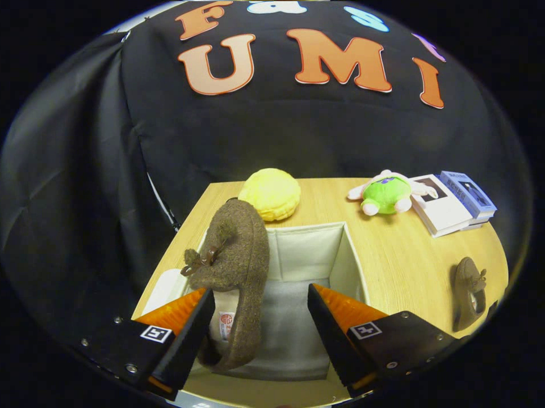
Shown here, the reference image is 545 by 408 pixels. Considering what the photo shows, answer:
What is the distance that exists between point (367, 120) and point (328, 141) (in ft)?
0.617

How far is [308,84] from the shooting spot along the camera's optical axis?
1.668ft

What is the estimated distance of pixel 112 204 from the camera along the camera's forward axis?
1.943ft

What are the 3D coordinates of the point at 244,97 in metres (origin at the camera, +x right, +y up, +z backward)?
(-0.095, 0.449, -0.571)

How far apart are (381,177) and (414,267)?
0.927 ft

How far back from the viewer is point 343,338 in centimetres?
6.5

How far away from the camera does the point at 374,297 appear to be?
0.267 m

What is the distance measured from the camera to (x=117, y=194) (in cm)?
61.4

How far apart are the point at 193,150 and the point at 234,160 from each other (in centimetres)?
19.8

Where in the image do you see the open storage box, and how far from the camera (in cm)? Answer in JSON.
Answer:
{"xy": [309, 249], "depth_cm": 26.5}

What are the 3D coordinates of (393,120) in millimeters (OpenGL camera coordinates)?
(471, 372, -531)

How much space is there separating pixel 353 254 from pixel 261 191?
29.7cm

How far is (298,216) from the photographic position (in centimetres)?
50.5

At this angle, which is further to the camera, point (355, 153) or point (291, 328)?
point (355, 153)

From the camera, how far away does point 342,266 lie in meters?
0.237

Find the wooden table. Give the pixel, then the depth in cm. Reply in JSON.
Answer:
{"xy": [403, 255], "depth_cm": 33.9}

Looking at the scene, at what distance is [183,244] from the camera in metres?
0.471

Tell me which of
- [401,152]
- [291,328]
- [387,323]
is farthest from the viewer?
[401,152]

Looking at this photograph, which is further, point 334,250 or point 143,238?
point 143,238
